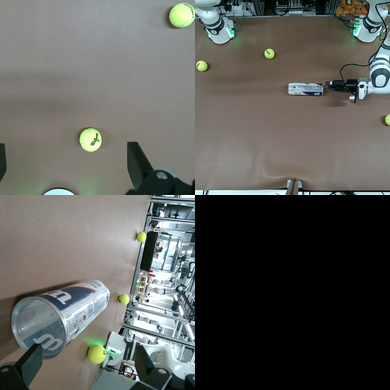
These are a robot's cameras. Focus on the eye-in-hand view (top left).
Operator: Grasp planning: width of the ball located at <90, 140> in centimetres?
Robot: 7.0
